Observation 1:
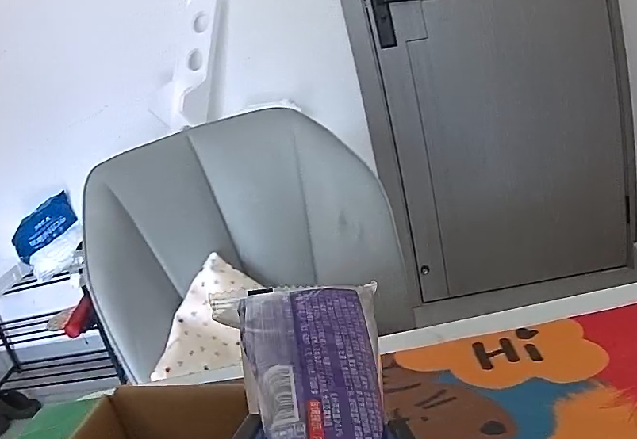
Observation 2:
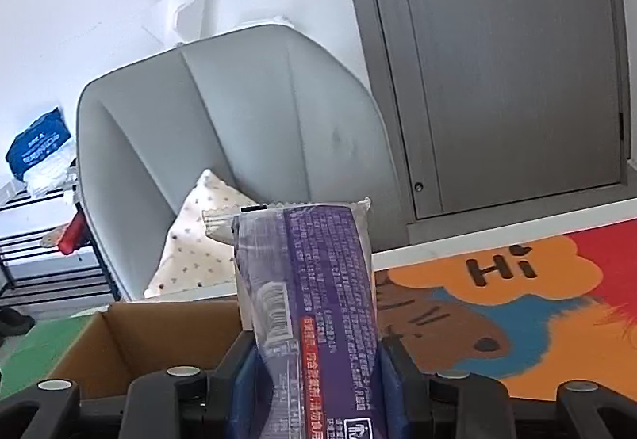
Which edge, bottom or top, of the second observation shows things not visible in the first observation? bottom
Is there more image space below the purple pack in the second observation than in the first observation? yes
